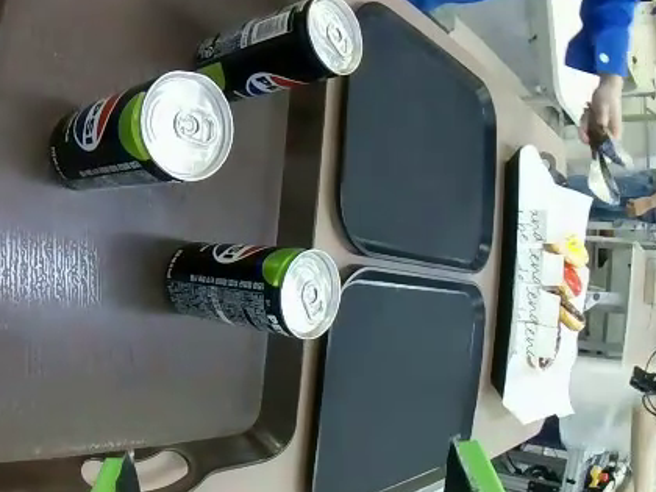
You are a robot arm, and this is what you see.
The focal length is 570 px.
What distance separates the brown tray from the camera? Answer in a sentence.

It's about 33.8cm away.

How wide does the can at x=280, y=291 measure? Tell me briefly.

4.7cm or so.

